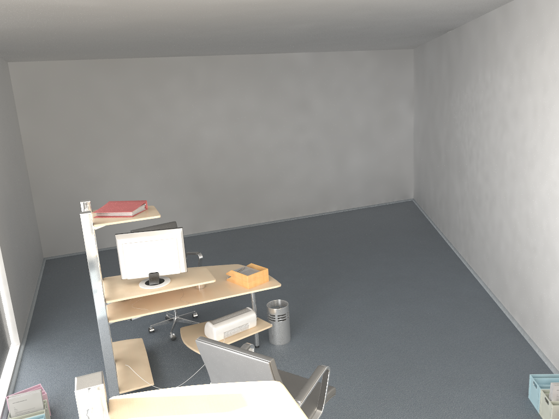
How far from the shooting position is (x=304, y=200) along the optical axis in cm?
912

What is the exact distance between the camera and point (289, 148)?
8803mm

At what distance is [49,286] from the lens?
6.45 meters

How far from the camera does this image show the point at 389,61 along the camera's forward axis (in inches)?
363

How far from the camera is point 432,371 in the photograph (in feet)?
13.1

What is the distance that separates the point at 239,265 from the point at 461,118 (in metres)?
3.62

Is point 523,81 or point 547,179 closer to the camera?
point 547,179

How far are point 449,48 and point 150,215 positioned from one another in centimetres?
508

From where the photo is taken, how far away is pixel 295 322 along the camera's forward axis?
16.4 ft

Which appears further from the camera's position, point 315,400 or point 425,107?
point 425,107

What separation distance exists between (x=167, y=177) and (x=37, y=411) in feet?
16.5

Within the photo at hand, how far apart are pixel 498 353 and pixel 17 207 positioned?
5.51 m

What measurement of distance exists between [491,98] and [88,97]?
5.68m

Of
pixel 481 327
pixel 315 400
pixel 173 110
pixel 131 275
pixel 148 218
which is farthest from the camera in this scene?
pixel 173 110

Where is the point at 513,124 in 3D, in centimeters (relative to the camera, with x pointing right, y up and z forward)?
(219, 80, 453)

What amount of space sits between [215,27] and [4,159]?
9.36ft

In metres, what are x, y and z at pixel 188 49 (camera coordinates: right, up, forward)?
(-1.28, 2.24, 6.78)

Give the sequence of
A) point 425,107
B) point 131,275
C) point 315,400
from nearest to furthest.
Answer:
1. point 315,400
2. point 131,275
3. point 425,107

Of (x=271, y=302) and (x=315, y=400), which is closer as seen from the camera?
(x=315, y=400)

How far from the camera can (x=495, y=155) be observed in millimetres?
5054

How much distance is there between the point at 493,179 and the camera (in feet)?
16.8

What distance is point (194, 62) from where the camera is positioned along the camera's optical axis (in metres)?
7.89

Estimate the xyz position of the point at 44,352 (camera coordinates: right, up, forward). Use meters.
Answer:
(-2.28, -1.39, 4.70)
